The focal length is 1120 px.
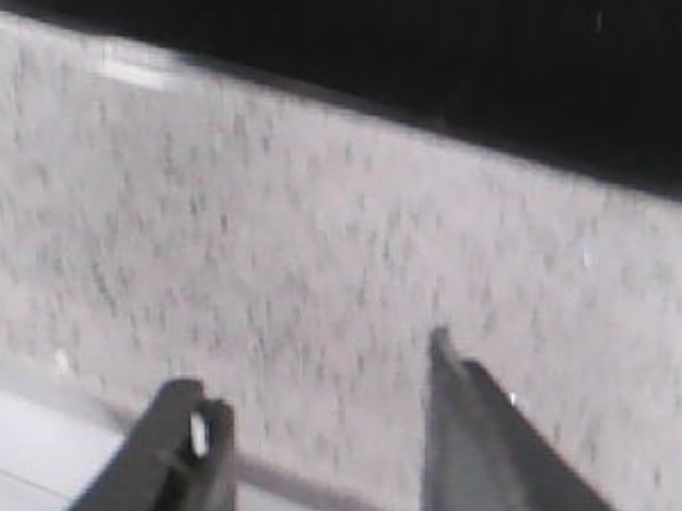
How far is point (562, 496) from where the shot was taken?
82mm

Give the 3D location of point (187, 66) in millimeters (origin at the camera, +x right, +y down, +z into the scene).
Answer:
(-40, -49, 285)

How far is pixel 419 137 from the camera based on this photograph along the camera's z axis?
27.2 centimetres

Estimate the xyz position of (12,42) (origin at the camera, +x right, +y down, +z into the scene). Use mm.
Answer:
(-88, -57, 293)

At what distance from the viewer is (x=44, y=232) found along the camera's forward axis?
27.0 centimetres

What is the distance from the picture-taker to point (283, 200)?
0.268 m

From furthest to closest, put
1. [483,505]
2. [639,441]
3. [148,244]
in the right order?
[148,244] → [639,441] → [483,505]

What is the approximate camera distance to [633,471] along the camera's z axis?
0.237m

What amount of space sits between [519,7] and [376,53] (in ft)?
0.126

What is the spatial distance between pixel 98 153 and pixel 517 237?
0.344 ft

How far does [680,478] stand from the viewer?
236 mm

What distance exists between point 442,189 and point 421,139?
1.4 centimetres

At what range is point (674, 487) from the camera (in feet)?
0.771

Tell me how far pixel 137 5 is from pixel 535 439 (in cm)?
22.9

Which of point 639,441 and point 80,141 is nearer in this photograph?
point 639,441

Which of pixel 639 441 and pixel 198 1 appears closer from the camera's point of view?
pixel 639 441

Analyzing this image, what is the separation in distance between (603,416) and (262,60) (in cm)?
11.9

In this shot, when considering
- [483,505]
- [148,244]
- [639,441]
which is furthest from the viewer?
[148,244]

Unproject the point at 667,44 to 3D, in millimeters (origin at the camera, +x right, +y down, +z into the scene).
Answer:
(80, -52, 274)

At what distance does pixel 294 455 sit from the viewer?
24.4cm

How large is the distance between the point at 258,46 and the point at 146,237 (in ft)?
0.190

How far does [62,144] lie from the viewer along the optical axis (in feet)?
0.916

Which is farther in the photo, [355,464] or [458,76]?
[458,76]
